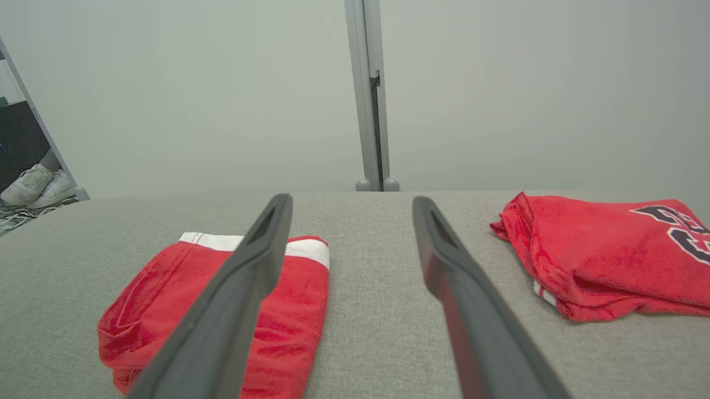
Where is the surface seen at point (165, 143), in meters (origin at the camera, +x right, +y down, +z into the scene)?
(-0.530, -0.156, 0.846)

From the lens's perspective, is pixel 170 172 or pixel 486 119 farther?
pixel 170 172

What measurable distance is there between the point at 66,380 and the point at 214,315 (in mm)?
301

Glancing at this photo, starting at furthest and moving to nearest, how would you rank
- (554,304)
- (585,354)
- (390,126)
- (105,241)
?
(390,126) → (105,241) → (554,304) → (585,354)

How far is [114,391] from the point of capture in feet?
0.766

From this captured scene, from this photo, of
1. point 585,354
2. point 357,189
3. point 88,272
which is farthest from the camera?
point 357,189

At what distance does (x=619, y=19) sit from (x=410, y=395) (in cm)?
68.9

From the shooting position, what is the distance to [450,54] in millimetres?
598

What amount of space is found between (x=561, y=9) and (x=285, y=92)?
22.33 inches

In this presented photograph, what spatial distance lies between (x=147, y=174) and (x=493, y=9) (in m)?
0.995

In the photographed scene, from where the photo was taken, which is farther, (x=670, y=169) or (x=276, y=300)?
(x=670, y=169)

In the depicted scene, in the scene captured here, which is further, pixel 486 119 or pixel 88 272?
pixel 486 119

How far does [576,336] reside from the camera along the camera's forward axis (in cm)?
22.9

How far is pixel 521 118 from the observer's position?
0.630 m

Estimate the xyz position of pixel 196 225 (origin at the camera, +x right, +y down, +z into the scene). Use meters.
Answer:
(-0.223, 0.036, 0.430)

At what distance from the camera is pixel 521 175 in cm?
69.5

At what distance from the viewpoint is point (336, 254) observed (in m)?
0.337

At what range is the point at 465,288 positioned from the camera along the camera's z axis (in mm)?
74

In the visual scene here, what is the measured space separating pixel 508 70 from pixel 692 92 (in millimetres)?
339

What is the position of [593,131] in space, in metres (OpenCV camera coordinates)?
(0.489, -0.139, 0.613)

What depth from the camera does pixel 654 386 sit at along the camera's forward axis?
19.4cm

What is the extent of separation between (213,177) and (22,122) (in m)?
1.629

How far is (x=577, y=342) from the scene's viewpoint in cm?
22.5
